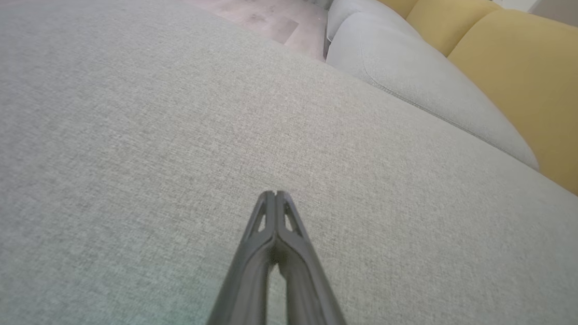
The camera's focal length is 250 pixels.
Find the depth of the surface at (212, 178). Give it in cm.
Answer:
The depth is 14.8 centimeters.
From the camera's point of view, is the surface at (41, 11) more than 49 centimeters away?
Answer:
no
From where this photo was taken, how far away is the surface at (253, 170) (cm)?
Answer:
16.3 centimeters from the camera.
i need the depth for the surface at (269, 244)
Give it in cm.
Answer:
I'd estimate 7.4 centimeters.
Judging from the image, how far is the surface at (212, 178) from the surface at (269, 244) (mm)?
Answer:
Best guess: 85 millimeters.
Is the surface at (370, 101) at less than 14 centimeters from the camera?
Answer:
no
